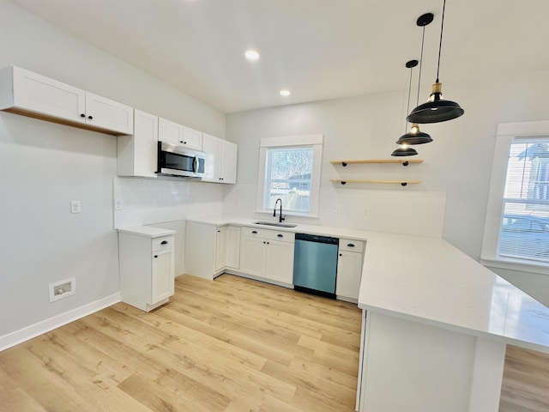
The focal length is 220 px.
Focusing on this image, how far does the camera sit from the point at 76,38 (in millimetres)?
2158

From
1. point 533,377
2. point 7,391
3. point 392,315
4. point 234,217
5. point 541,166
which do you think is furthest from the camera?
point 234,217

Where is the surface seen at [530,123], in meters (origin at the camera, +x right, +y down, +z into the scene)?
(2.88, -0.93, 2.44)

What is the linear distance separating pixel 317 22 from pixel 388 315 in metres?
2.26

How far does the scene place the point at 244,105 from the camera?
3.76m

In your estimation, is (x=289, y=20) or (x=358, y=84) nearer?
(x=289, y=20)

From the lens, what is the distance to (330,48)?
7.15 feet

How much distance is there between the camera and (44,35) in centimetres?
195

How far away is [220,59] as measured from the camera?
2451 millimetres

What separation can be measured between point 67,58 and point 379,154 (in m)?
3.72

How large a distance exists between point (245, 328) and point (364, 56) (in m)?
3.09

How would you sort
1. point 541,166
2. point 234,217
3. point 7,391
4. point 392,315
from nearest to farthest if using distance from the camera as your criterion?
point 392,315 → point 7,391 → point 541,166 → point 234,217

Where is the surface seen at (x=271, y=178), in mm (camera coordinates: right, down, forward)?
(-54, -489, 3930)

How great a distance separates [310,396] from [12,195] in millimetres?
2852

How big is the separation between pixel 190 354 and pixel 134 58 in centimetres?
317

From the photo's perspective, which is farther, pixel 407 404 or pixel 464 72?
pixel 464 72

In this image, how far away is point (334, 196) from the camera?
11.1ft

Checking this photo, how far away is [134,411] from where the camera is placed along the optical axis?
1363 millimetres

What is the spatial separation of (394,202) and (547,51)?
1977mm

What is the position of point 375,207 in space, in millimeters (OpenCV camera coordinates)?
(1457, 19, 3141)

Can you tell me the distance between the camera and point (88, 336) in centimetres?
200

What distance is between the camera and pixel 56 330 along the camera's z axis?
208cm

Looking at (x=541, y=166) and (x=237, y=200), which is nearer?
(x=541, y=166)
